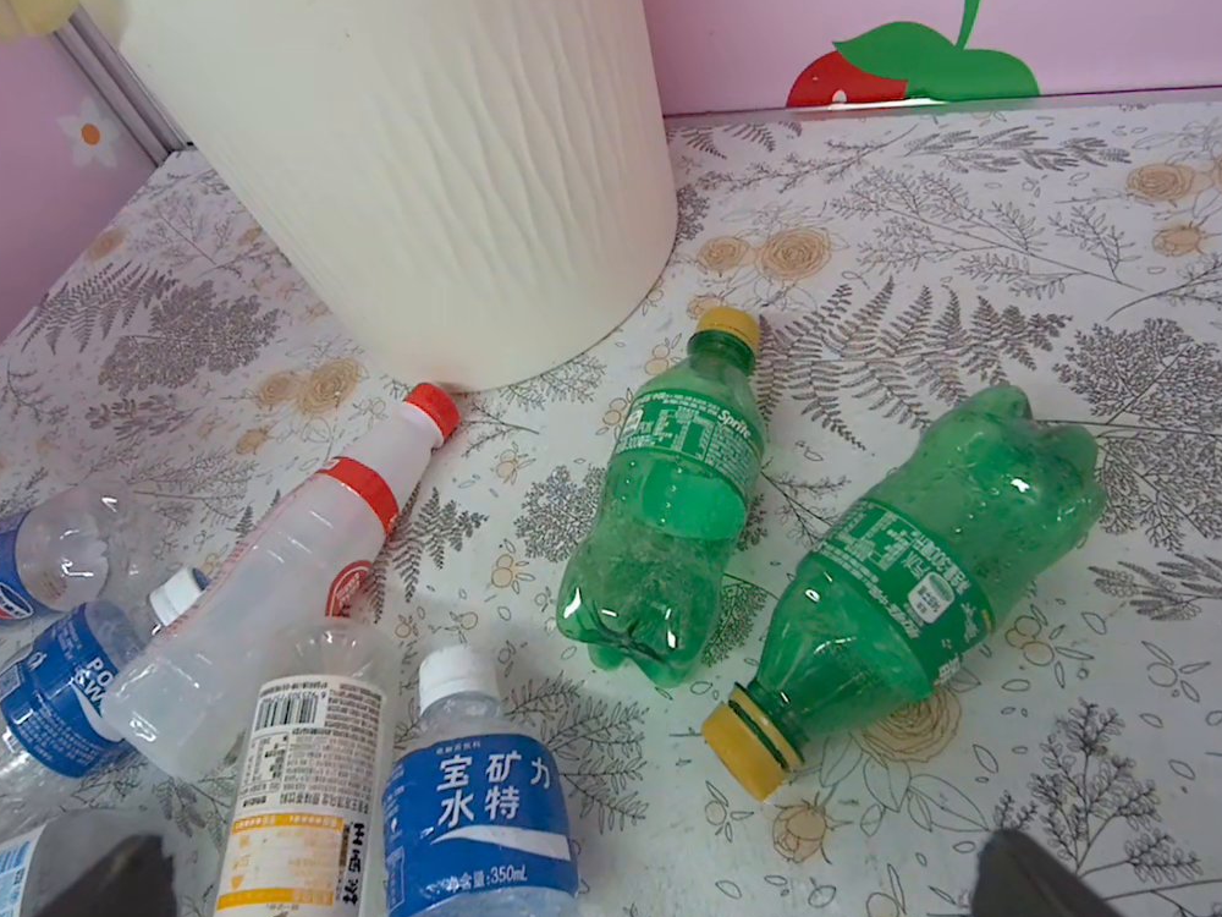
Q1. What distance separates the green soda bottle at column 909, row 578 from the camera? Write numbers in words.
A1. Ten inches.

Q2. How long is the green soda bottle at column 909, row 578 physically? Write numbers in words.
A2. Six inches.

